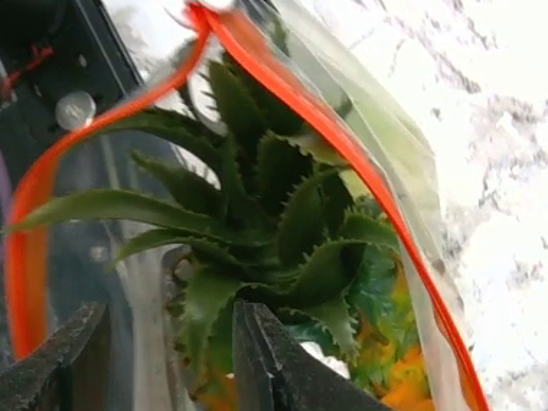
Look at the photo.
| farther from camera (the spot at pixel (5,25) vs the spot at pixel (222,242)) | the spot at pixel (5,25) |
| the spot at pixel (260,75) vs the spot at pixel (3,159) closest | the spot at pixel (260,75) |
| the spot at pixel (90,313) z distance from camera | 5.2 inches |
